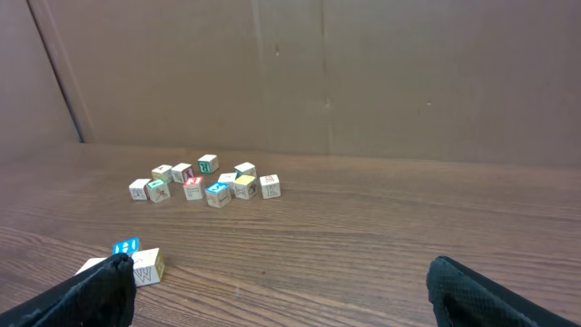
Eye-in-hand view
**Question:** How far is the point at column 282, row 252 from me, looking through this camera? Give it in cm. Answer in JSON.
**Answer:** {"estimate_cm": 38.0}

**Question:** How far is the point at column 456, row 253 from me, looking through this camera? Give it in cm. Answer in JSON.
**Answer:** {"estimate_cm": 34.8}

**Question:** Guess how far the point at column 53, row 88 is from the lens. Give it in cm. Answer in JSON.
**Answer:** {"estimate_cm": 93.0}

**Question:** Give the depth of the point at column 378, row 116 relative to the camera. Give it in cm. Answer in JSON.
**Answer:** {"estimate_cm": 58.4}

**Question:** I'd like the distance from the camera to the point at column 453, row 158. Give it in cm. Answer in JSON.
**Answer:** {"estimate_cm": 56.2}

